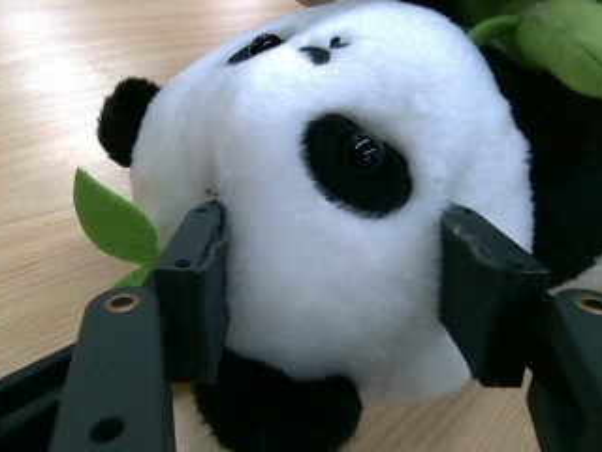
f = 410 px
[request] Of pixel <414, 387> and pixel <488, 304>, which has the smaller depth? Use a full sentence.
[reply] Between pixel <414, 387> and pixel <488, 304>, the one closer to the camera is pixel <488, 304>.
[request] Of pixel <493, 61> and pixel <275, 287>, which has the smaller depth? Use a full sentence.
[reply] Between pixel <493, 61> and pixel <275, 287>, the one closer to the camera is pixel <275, 287>.
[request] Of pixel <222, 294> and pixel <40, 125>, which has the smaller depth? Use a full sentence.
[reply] Between pixel <222, 294> and pixel <40, 125>, the one closer to the camera is pixel <222, 294>.
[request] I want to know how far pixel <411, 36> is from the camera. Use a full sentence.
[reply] In this image, the depth of pixel <411, 36> is roughly 9.2 cm.
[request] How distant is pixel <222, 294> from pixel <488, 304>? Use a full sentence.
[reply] From pixel <488, 304> to pixel <222, 294> it is 4.8 cm.
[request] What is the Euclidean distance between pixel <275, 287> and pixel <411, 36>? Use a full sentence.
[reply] A straight line from pixel <275, 287> to pixel <411, 36> would be 6.3 cm long.
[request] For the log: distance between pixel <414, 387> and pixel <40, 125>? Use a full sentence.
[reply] Between pixel <414, 387> and pixel <40, 125>, the distance is 22.0 cm.
